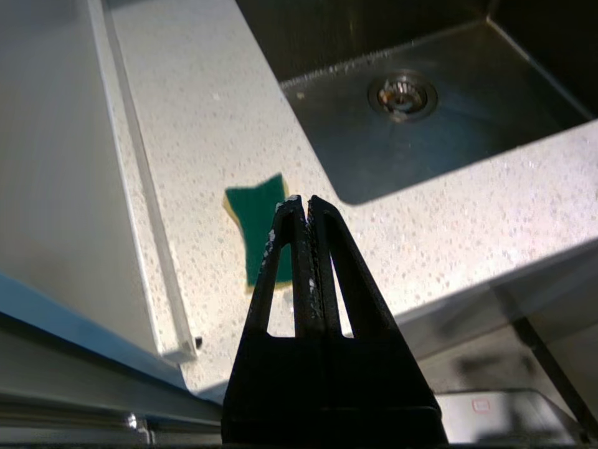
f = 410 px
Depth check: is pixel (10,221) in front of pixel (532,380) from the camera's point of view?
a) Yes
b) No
a

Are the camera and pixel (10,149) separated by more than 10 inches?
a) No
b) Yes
a

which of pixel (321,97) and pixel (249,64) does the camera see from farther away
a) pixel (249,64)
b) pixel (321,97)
b

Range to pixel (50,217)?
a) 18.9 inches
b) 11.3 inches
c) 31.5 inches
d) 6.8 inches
d

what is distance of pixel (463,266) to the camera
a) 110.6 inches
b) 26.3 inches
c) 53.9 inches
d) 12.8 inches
d

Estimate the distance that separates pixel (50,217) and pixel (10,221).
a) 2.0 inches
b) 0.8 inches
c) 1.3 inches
c

